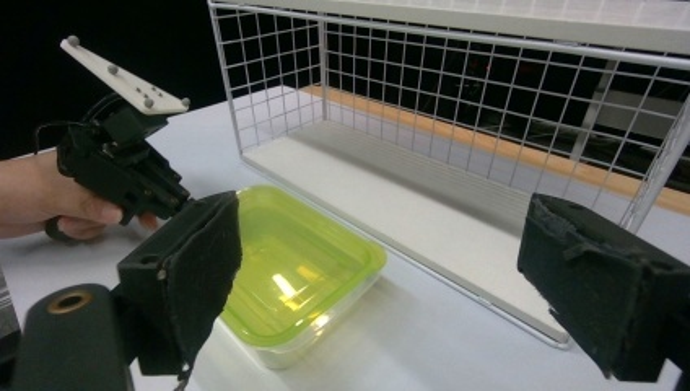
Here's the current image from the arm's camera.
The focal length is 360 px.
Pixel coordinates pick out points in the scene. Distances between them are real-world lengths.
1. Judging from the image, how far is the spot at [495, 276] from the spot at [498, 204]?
10.3 cm
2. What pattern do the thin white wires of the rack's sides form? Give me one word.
Grid
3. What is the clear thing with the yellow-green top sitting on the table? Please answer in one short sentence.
It is a plastic food container with a lid.
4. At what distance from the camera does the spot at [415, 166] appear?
42.3 cm
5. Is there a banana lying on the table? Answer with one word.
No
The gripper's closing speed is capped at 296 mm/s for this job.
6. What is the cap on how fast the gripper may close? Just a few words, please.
296 mm/s
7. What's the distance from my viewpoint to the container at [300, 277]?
29.6 cm
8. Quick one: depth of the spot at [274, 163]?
43.5 cm
